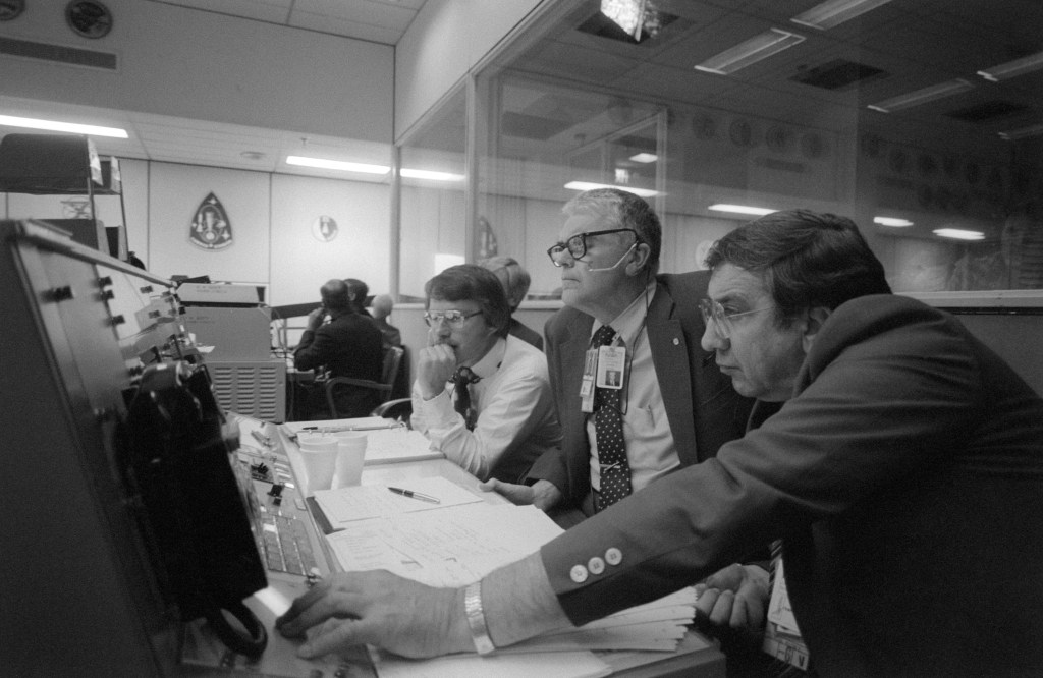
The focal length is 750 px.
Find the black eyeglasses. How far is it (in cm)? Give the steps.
Pixel: (581, 244)
Edge pixels: (547, 255), (636, 230)
Span in pixels = √((636 - 547)² + (255 - 230)²) = 92 px
Actual span ≈ 16.5 cm
Depth = focal length · actual span / span in pixels = 750 · 16.5 / 92 = 134.5 cm
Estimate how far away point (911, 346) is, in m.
0.666
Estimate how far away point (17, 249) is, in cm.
48.7
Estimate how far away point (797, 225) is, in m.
0.807
